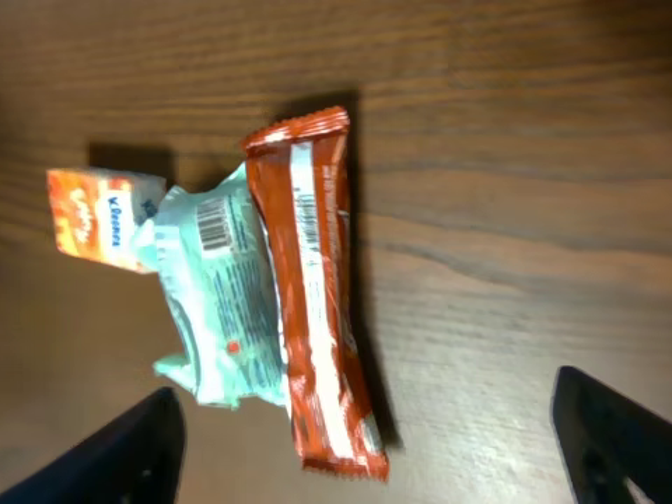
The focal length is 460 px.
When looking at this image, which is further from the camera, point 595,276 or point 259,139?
point 259,139

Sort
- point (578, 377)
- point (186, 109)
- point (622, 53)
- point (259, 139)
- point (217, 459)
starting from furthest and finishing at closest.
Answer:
point (217, 459)
point (186, 109)
point (259, 139)
point (622, 53)
point (578, 377)

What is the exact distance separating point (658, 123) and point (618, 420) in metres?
0.126

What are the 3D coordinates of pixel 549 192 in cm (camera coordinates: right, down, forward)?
(8.2, -2.3, 17.1)

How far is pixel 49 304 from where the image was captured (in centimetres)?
34.2

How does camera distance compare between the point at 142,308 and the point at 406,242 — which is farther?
the point at 142,308

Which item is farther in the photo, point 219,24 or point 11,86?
point 11,86

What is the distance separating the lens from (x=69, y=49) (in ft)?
0.906

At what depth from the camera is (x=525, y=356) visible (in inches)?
7.42

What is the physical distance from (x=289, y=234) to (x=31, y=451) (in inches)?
14.44

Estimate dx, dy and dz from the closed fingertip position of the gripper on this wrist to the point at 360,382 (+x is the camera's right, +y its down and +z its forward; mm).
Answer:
(8, 27, 118)

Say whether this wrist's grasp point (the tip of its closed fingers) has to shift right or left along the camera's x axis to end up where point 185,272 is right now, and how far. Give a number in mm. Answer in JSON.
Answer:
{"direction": "left", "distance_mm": 72}

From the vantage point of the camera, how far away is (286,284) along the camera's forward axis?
0.205 meters

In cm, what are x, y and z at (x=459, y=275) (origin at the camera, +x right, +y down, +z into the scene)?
(5.4, 1.0, 19.4)

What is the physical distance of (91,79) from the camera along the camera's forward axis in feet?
0.892

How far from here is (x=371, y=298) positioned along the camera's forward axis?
217 mm

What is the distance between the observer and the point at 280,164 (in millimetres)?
197

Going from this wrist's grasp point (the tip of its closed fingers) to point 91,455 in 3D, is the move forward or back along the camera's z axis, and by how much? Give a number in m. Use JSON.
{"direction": "back", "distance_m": 0.029}

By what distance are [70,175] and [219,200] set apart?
10.3 centimetres

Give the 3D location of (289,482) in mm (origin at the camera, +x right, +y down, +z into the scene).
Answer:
(-27, 135, 268)

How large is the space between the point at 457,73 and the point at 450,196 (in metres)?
0.049

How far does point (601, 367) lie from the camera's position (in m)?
0.175

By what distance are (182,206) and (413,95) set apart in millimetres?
118

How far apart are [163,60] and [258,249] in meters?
0.118

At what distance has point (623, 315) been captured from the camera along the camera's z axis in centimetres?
16.8

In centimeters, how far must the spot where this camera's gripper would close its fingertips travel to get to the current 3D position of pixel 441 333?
11.8

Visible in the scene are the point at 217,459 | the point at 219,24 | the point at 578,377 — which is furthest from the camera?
the point at 217,459
